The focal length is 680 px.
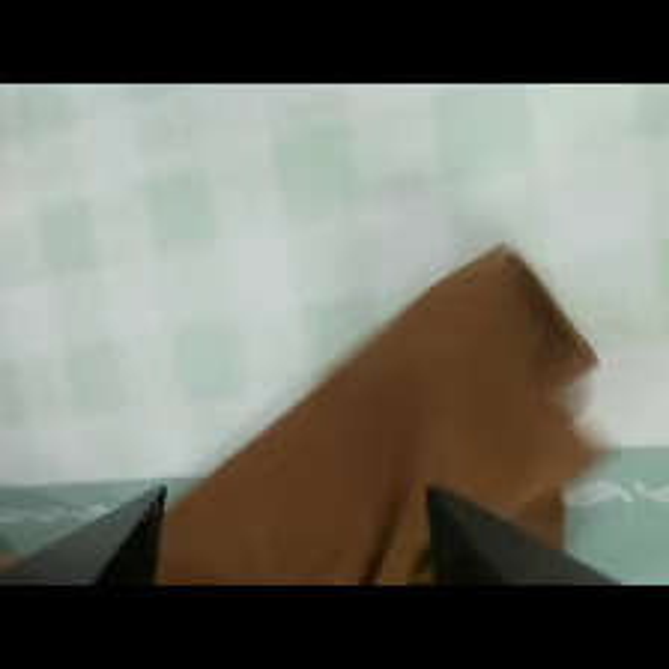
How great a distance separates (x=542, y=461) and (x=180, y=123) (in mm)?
249

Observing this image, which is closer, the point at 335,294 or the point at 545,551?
the point at 545,551

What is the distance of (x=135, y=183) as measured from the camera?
379 mm

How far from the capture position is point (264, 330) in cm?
35.8

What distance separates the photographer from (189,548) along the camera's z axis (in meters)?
0.388

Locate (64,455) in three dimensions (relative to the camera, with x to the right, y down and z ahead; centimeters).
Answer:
(-14.1, 5.2, 42.6)

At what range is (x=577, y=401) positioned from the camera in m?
0.300

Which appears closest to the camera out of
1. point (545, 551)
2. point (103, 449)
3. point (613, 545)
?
point (545, 551)

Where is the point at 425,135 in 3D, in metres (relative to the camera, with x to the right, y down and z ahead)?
(0.062, -0.108, 0.315)

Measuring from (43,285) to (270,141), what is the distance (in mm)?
168

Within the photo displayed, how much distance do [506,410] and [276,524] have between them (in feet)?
0.442

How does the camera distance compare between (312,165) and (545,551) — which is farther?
(312,165)

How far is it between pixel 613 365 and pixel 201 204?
8.53 inches

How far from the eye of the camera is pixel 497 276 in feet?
1.007

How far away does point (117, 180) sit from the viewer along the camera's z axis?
0.383 m

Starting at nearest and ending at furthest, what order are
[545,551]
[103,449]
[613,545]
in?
1. [545,551]
2. [613,545]
3. [103,449]

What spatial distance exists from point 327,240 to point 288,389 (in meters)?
0.079

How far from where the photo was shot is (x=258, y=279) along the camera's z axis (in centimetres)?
35.6

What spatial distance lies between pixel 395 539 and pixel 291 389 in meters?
0.092

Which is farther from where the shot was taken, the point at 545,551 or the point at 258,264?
the point at 258,264

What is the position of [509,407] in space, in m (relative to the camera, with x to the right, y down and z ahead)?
(0.099, 0.016, 0.311)

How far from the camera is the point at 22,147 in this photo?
0.408 meters

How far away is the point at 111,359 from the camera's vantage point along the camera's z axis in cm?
40.1
